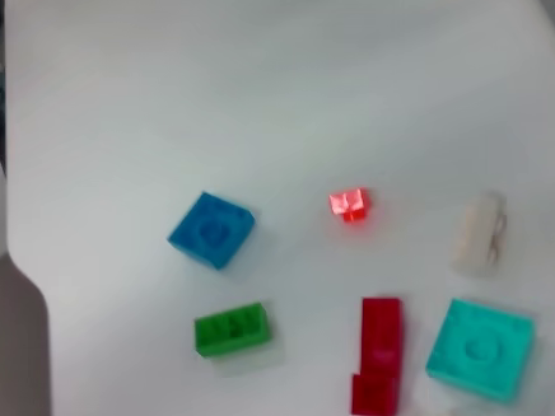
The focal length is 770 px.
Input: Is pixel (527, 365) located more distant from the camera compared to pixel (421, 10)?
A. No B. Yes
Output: A
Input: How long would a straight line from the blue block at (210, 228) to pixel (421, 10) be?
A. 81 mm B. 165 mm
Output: B
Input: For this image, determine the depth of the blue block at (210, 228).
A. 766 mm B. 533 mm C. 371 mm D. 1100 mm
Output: C
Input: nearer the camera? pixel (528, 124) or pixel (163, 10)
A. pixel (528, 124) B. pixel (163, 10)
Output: A
